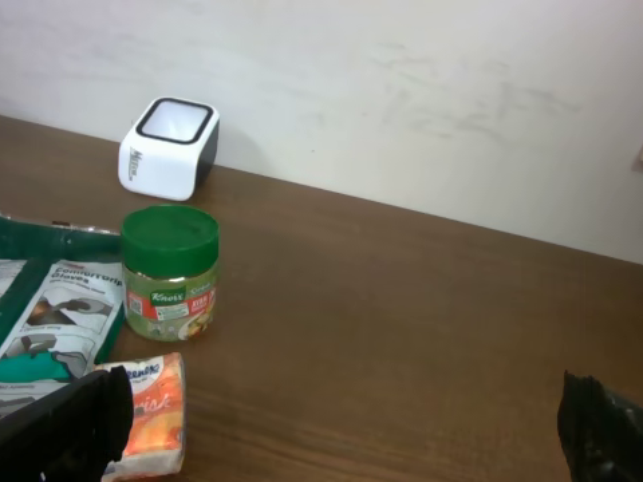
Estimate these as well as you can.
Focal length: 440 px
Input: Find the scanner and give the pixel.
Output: [169, 147]
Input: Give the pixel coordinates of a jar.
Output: [169, 272]
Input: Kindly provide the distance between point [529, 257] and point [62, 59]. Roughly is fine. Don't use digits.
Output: sixty-nine centimetres
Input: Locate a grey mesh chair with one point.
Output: grey mesh chair not visible
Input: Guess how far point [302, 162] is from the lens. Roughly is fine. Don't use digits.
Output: sixty-two centimetres
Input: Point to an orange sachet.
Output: [150, 400]
